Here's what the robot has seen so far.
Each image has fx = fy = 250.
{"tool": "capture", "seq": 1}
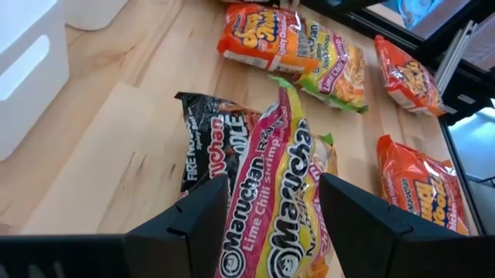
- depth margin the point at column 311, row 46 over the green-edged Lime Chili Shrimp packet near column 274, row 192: 8.2 in
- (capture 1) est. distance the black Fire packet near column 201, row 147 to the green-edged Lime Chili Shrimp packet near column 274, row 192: 3.6 in
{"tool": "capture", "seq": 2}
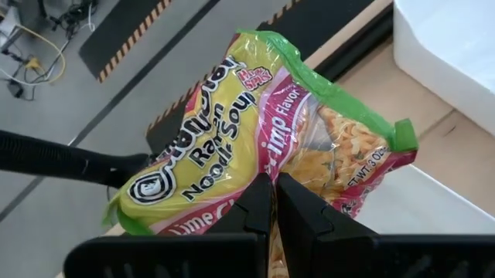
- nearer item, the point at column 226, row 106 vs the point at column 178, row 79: the point at column 226, row 106
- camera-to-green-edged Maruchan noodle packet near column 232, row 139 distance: 4.4 in
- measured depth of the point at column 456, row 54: 9.0 in
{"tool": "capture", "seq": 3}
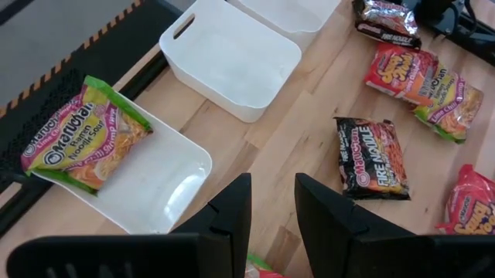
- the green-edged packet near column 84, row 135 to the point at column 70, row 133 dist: 0.6 in
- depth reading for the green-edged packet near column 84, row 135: 12.1 in
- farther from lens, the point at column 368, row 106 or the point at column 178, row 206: the point at column 368, row 106
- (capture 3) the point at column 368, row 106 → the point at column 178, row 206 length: 15.6 in
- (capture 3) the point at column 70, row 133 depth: 11.7 in
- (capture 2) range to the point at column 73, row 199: 60.4 in
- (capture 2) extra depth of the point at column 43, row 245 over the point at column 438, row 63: 52.5 in
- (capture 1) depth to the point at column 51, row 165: 7.7 in
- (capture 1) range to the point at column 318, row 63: 12.8 in
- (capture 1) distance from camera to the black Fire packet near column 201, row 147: 8.1 in
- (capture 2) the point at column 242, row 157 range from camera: 4.3 in
